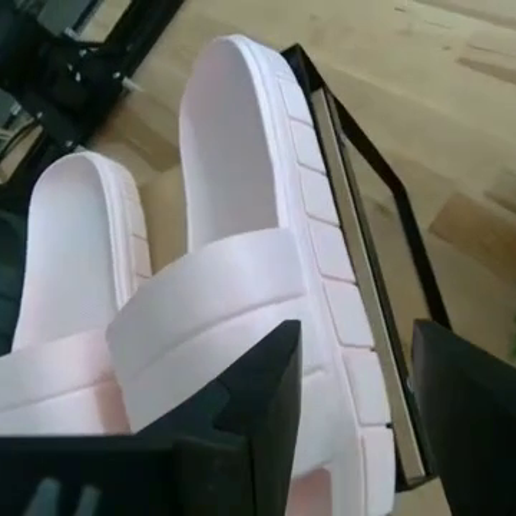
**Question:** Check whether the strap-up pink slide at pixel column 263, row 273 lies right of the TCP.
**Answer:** Nope.

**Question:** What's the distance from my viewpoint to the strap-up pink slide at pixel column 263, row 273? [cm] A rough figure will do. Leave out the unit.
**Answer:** 16

